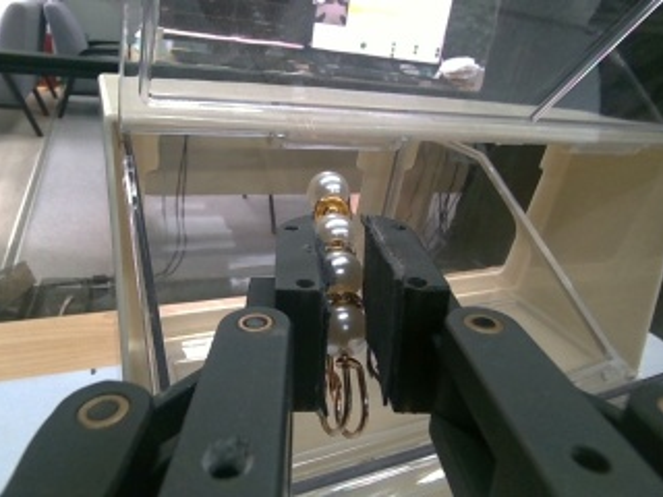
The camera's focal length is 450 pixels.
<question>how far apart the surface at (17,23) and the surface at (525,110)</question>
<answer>~3.209 m</answer>
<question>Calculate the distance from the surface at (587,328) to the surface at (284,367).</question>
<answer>~0.260 m</answer>
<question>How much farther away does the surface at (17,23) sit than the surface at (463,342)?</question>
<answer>~2.366 m</answer>
